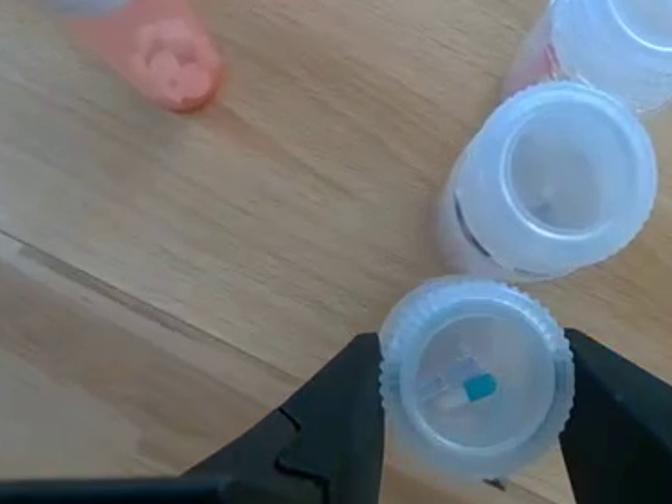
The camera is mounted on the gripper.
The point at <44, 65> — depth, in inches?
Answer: approx. 6.4 in
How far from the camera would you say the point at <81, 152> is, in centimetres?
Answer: approx. 16.0 cm
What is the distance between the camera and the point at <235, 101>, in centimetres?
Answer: approx. 16.0 cm
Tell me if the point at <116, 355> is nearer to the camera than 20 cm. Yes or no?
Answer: no
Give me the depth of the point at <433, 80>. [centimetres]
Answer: approx. 15.9 cm
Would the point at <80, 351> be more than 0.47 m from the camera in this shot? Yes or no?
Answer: no
